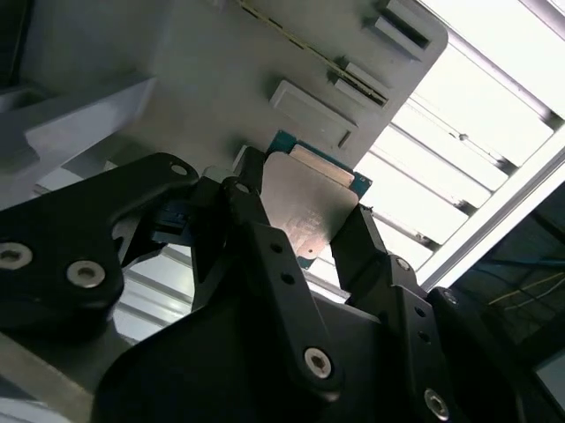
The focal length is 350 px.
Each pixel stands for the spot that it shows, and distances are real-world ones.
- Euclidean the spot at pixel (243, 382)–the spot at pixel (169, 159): 70 mm
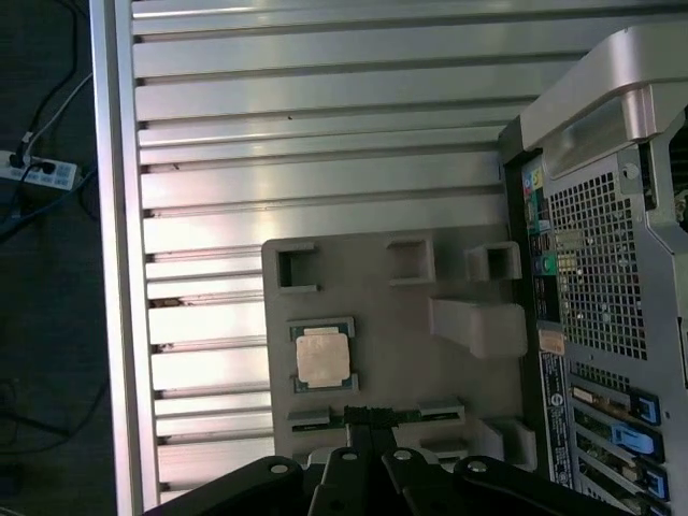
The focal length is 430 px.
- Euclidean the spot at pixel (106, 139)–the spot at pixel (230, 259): 153 mm
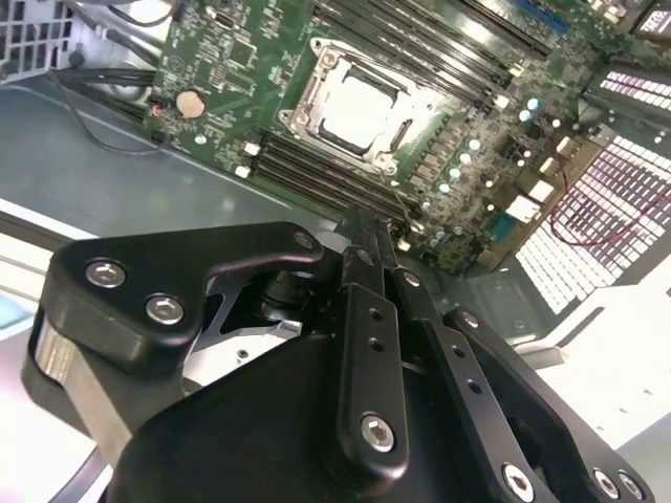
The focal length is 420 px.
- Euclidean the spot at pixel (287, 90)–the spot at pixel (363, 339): 269 mm
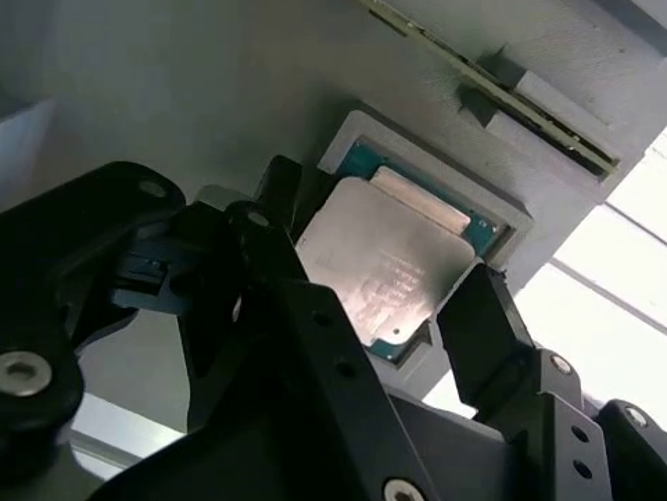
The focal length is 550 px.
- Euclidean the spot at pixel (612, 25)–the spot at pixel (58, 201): 129 mm
